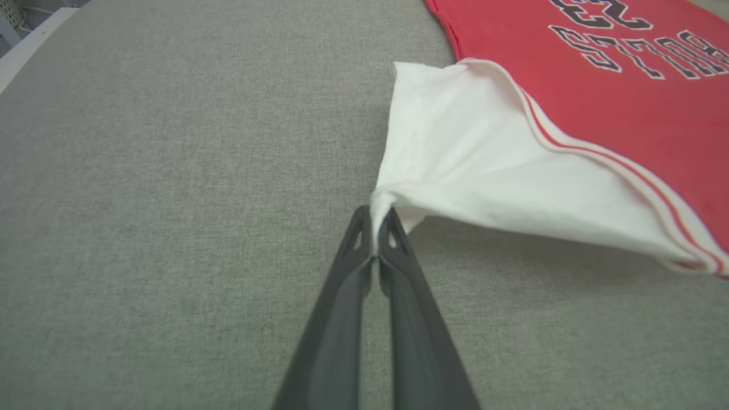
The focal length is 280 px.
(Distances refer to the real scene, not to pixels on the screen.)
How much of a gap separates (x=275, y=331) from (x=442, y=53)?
21.1 centimetres

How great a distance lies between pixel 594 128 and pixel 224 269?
0.237m

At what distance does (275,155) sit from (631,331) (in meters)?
0.203

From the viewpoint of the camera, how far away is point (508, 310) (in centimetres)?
12.9

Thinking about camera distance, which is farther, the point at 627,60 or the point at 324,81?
the point at 627,60

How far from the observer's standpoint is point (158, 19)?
0.752 ft

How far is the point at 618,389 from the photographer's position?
11.8cm

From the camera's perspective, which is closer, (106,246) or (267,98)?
(106,246)

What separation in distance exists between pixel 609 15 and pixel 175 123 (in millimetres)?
385

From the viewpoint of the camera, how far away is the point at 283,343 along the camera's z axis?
0.394ft

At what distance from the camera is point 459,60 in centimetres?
18.1

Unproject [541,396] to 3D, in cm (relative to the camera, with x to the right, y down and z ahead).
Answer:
(7.7, 8.8, 11.6)

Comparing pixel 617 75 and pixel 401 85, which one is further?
pixel 617 75

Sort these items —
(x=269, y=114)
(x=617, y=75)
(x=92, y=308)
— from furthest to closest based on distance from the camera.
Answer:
1. (x=617, y=75)
2. (x=269, y=114)
3. (x=92, y=308)

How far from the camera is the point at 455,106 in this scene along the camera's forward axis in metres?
0.159

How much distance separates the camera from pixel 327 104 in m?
0.178

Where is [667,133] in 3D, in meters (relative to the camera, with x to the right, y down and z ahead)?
(0.205, -0.041, 0.178)

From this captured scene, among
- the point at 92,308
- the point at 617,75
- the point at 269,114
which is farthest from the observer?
the point at 617,75

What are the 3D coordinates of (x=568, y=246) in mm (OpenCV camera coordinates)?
(106, 27, 142)

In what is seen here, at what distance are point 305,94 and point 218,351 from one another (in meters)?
0.151

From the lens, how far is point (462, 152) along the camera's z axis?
0.144 meters

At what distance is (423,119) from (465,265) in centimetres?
8.0

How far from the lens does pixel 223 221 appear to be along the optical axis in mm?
142
